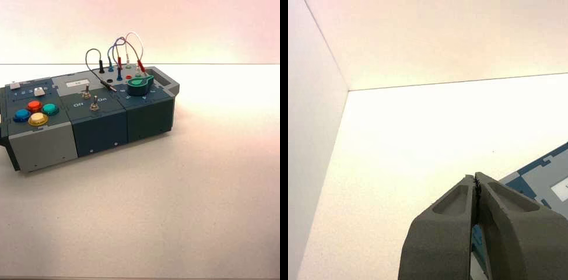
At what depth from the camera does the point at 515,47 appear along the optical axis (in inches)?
21.70

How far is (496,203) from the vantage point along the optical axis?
9.5 cm

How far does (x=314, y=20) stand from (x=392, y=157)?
323 mm

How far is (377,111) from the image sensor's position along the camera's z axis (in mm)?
611

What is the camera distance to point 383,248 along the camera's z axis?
1.363 ft

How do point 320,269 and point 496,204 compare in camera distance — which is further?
point 320,269

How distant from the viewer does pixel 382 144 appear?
54.7 centimetres

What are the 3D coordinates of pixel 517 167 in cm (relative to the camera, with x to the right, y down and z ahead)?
(16.8, 5.2, 45.9)

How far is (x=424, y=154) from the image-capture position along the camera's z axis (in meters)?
0.51

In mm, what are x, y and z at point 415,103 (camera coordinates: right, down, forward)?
(-26, -86, 607)

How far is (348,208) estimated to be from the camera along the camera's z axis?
472 mm

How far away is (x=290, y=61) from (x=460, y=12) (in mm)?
326

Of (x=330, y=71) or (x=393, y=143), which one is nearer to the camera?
(x=393, y=143)

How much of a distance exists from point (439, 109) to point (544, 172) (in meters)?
0.29

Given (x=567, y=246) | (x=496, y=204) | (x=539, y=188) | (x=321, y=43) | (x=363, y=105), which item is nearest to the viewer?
(x=567, y=246)

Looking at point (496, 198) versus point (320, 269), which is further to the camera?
point (320, 269)

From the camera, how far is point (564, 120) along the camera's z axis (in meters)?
0.50

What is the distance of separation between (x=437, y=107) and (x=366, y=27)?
0.22m

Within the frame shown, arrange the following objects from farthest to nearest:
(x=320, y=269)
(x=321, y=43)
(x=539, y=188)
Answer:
(x=321, y=43) → (x=320, y=269) → (x=539, y=188)

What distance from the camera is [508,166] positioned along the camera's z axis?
0.47 m

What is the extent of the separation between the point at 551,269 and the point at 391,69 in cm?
60.6

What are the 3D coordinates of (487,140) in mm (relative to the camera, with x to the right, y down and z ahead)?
(122, 1, 509)

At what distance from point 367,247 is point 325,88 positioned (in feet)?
1.11
